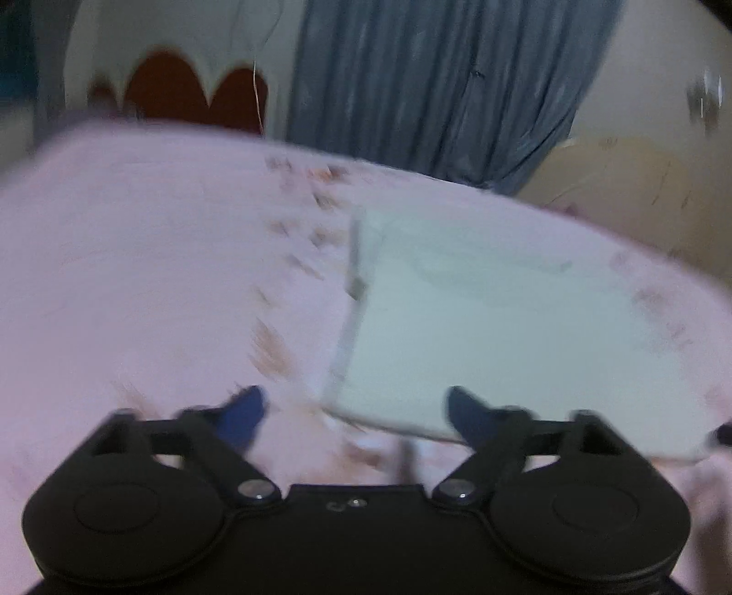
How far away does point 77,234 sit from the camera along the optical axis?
0.848ft

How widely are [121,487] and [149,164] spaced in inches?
18.72

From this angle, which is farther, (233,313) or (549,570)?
(233,313)

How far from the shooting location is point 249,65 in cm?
128.1

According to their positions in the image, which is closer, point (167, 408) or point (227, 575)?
point (227, 575)

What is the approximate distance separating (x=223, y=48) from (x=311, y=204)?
157.4cm

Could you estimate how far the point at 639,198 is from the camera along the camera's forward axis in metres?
1.321

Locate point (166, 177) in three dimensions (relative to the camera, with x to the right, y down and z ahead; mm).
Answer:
(-248, -170, 369)

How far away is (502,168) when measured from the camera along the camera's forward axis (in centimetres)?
140.5

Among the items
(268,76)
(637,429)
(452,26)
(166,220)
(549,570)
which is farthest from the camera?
(268,76)

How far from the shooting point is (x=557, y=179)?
4.584ft

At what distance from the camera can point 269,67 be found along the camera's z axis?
4.236 ft

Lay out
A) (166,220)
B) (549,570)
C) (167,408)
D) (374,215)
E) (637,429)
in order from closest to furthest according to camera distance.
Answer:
(549,570) → (167,408) → (637,429) → (166,220) → (374,215)

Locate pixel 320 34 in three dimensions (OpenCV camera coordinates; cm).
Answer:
(-16.3, -122.3, 115.0)

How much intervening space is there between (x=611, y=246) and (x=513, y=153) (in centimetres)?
106.8

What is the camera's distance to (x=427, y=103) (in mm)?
1297

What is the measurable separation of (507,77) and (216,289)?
1585mm

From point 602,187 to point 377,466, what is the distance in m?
1.885

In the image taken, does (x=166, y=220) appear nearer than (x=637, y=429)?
No

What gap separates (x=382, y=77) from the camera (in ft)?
4.118

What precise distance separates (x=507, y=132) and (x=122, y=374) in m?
1.656

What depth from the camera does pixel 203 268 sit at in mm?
263

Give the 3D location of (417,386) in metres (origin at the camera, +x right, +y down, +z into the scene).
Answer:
(0.036, 0.047, 0.198)
